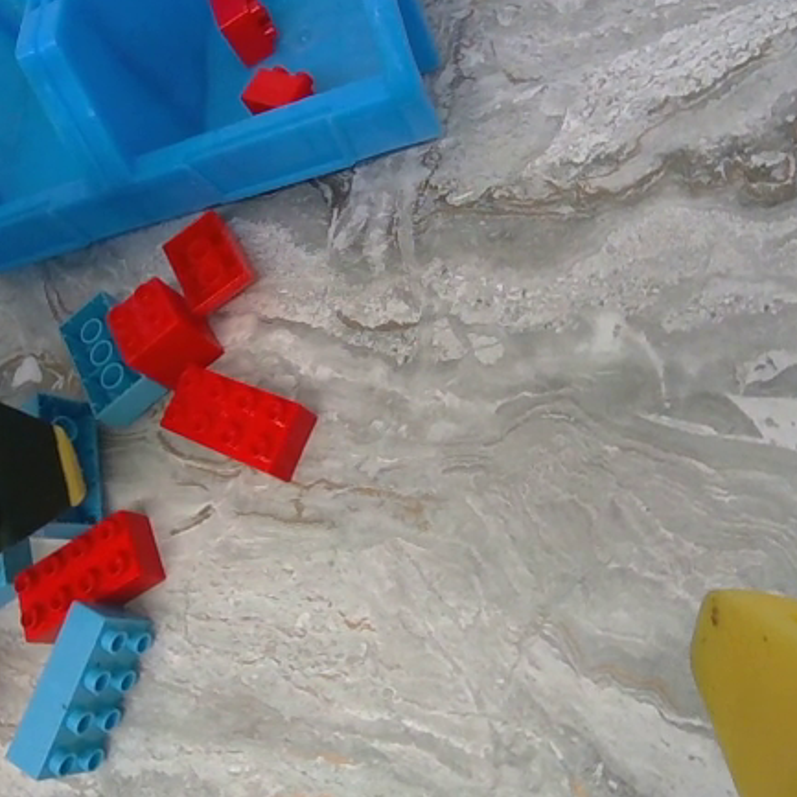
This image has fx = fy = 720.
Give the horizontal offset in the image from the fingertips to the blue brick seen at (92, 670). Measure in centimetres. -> 9.6cm to the left
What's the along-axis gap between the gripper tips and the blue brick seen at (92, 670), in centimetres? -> 13.4cm
